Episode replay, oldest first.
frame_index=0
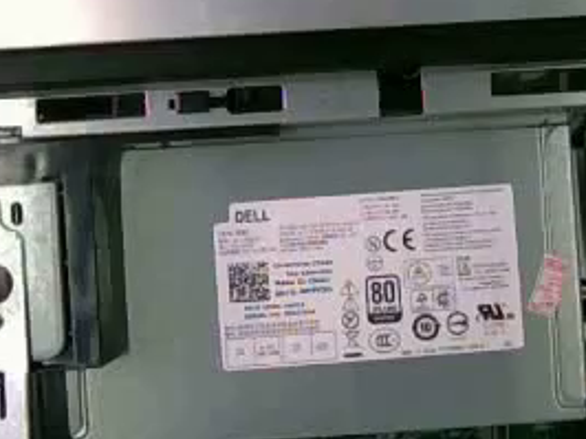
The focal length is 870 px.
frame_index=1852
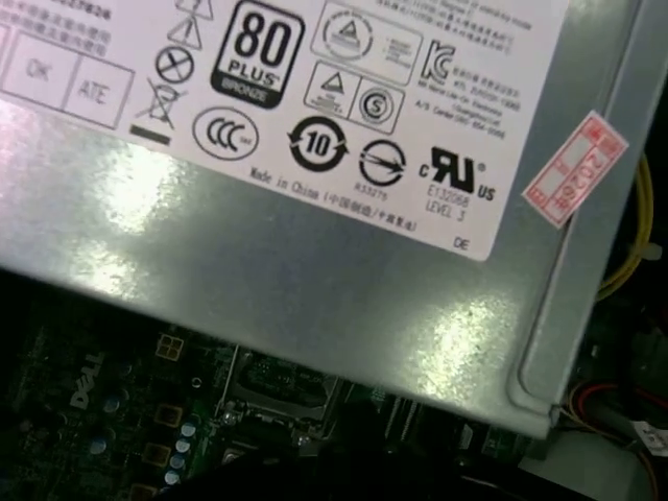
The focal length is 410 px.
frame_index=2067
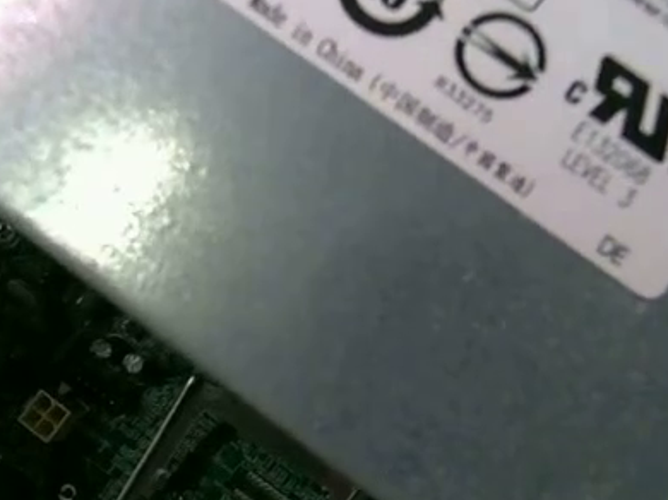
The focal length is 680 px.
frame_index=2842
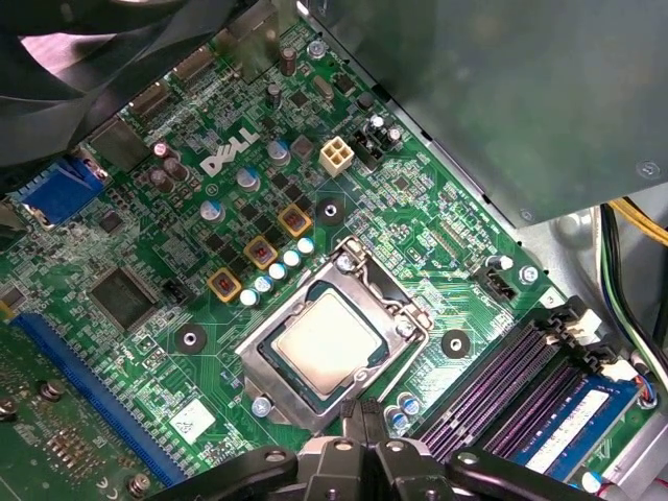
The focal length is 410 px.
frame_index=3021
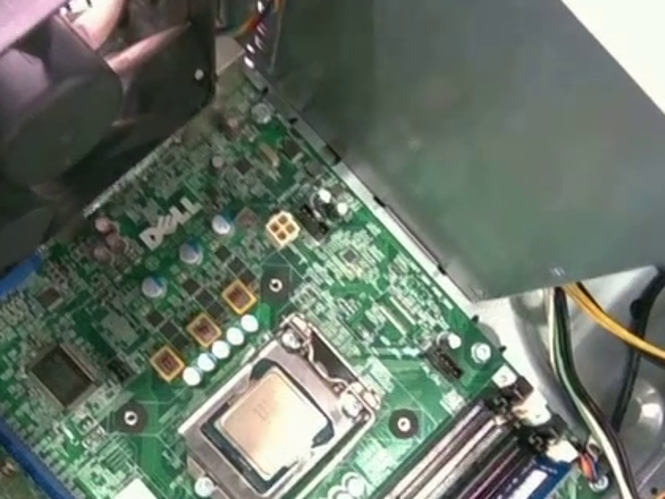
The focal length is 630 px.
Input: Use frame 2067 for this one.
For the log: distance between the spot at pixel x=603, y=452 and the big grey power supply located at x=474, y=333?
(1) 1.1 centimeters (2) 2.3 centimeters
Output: 1
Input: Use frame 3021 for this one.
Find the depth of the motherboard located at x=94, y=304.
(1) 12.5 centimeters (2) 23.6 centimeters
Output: 2
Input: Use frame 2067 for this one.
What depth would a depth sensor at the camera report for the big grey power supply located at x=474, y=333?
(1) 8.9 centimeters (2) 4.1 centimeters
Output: 2
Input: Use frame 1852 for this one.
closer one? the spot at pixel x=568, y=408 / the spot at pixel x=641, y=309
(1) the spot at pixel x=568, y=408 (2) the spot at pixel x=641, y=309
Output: 2
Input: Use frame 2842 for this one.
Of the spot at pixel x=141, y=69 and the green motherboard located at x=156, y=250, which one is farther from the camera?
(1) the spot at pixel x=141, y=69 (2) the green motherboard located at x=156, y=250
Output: 2
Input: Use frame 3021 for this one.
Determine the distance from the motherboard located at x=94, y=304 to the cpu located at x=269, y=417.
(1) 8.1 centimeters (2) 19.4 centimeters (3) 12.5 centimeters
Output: 1
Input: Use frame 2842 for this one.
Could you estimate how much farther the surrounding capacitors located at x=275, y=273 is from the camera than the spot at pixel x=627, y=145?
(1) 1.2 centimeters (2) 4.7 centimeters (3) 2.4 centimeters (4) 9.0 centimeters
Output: 2
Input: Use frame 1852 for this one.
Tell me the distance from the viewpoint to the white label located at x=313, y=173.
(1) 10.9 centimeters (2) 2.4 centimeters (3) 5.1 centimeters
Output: 3
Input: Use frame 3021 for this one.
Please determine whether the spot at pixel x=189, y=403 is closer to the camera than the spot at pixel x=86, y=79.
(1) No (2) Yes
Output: 1
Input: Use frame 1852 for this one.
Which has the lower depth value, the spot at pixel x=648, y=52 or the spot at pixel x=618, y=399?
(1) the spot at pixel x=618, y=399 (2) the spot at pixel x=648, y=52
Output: 2
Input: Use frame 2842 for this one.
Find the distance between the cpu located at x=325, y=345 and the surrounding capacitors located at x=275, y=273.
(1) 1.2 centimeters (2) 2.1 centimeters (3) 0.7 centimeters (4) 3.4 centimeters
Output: 4
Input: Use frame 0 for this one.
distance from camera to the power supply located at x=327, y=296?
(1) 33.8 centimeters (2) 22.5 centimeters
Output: 2
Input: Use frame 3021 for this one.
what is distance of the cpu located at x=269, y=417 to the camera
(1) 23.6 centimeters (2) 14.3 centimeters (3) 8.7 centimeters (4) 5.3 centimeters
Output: 1
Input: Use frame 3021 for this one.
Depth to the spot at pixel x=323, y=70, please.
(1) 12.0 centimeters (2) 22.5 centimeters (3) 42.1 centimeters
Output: 2
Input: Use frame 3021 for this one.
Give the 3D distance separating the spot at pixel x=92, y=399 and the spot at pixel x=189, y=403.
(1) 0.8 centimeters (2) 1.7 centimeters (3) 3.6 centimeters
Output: 3
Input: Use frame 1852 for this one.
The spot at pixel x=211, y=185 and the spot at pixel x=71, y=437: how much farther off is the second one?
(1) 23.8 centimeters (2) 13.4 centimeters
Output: 2
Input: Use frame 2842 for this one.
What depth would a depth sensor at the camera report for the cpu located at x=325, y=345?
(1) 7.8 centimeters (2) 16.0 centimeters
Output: 2
